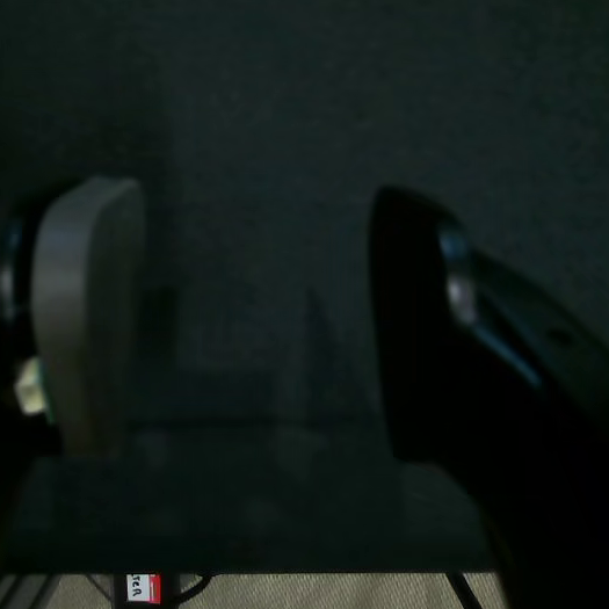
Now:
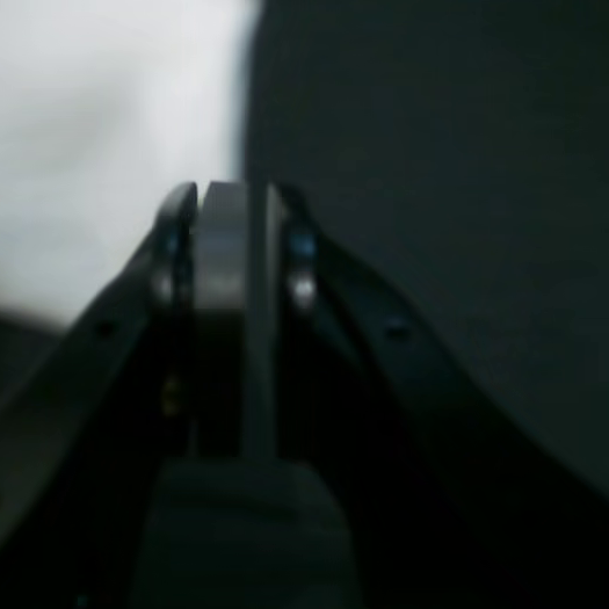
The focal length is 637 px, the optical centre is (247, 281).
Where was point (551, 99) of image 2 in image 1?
out of view
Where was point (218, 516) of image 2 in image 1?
[134, 450]
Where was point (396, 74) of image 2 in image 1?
out of view
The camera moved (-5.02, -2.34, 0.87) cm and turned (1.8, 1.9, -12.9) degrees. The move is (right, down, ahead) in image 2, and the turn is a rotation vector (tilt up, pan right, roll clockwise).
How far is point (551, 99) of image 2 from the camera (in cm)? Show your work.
Same point in image 1: out of view, so can't triangulate
Estimated depth: about 20.3 cm
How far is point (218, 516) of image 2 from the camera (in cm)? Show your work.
Same point in image 1: (134, 450)
Lens distortion: small
Without the rotation = (134, 450) rotated by (-1.8, -1.9, 12.9) degrees = (73, 440)
Parallax in x = 73 - 218 = -145 px
Pixels from centre = 73 - 247 = -174 px
Depth = (focal length * move right - pixels from centre * move ahead) / parallax = (637 * (-5.02) - (-174) * 0.87) / (-145) = (-3197.74 - (-151.38)) / (-145) = -3046.36 / (-145) = 21.0 cm
